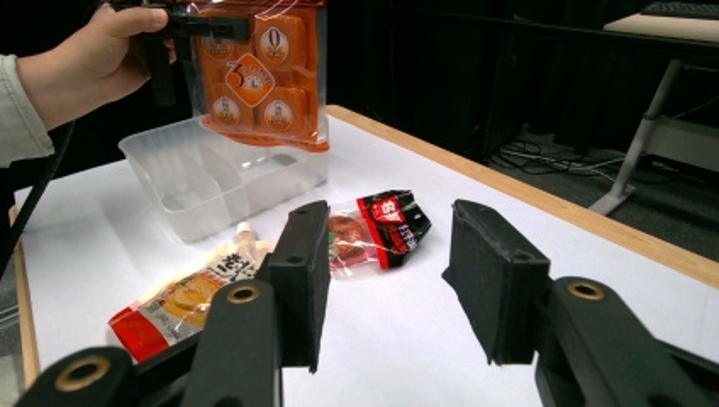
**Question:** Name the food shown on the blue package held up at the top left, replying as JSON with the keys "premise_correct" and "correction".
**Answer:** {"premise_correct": false, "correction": "The package held up at the top left is orange, not blue."}

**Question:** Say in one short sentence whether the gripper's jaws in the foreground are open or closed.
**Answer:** The gripper's jaws are open.

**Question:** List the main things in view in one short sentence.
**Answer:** There is a hand with a black gripper-like tool, an orange package, a clear plastic container, a spouted pouch, a red and black packet, a white-topped table and black gripper jaws.

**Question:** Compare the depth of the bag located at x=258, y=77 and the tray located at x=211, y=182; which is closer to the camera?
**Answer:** the bag

